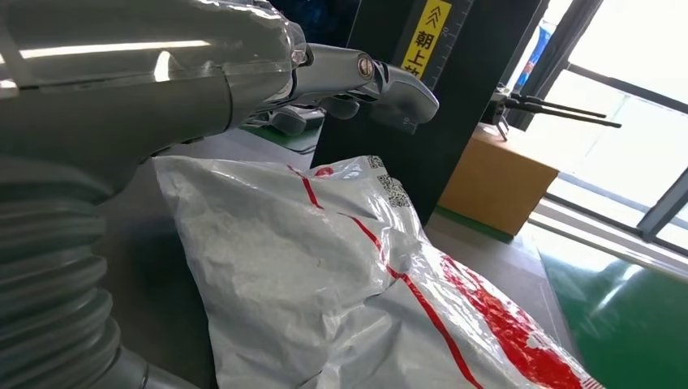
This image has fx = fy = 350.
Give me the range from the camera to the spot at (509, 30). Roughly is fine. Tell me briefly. From where the picture was taken, the spot at (509, 30) is about 0.27 m away.
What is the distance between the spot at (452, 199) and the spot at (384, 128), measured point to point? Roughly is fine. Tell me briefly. Straight-line distance, the spot at (452, 199) to the spot at (384, 128): 0.18 m.
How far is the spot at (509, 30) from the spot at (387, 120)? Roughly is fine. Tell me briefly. Measured point to point, the spot at (509, 30) and the spot at (387, 120) are 0.12 m apart.
